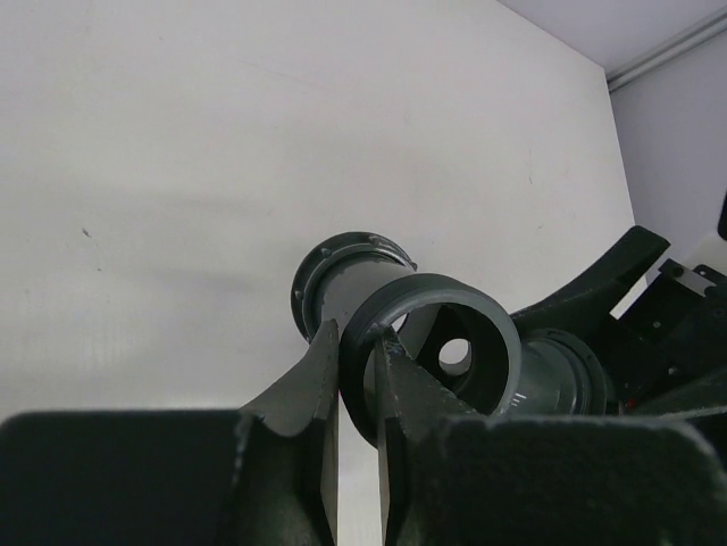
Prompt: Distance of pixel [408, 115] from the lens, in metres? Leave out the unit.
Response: 0.496

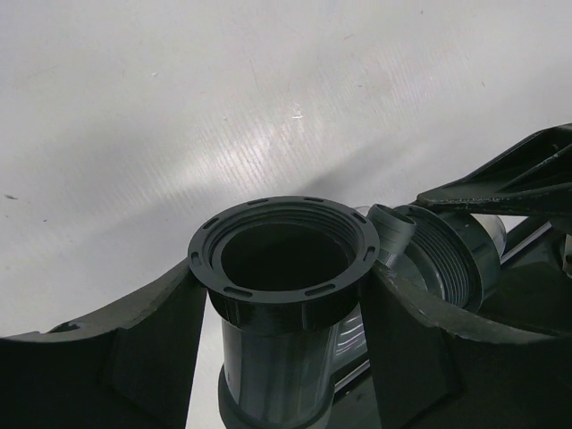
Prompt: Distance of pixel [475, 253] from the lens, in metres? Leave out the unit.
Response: 0.165

